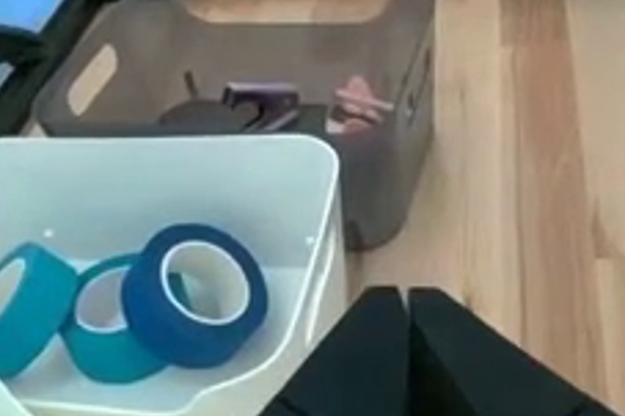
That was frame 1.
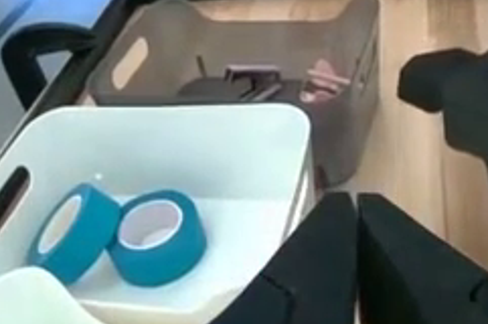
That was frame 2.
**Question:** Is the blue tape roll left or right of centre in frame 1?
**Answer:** left

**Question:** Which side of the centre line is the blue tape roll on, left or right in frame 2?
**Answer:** left

